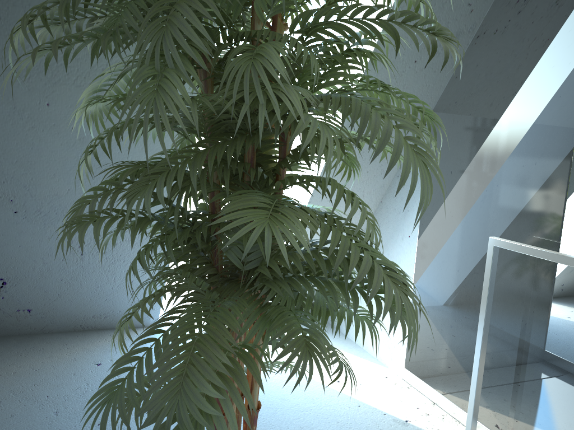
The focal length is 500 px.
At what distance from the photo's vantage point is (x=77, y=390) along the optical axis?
7.32 feet

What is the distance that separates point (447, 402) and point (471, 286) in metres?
0.56

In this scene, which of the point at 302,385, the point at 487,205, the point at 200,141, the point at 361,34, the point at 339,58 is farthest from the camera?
the point at 302,385

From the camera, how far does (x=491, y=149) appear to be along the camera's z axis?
2.04 meters

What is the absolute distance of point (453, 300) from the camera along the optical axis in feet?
7.34

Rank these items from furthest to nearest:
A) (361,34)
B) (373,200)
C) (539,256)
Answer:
(373,200), (539,256), (361,34)

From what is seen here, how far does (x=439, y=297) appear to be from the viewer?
2320 mm

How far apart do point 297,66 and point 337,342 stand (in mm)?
2211

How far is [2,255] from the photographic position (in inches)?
91.7

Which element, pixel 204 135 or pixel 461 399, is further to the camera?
pixel 461 399

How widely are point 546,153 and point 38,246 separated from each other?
2.21 meters

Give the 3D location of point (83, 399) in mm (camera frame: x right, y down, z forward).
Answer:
(-884, 801, 2157)

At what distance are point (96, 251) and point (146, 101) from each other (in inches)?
73.7

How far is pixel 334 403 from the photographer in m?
2.27

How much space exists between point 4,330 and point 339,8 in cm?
259

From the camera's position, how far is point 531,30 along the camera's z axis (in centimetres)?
187

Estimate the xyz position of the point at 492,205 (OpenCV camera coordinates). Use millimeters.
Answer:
(839, -38, 2030)

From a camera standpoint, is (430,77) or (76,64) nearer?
(76,64)

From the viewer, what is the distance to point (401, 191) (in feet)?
8.55

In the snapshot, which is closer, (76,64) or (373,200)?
(76,64)

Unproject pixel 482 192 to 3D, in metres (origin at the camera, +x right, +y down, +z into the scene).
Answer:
(0.82, -0.09, 2.08)

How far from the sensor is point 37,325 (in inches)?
109

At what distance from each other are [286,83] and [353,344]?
2.22 meters
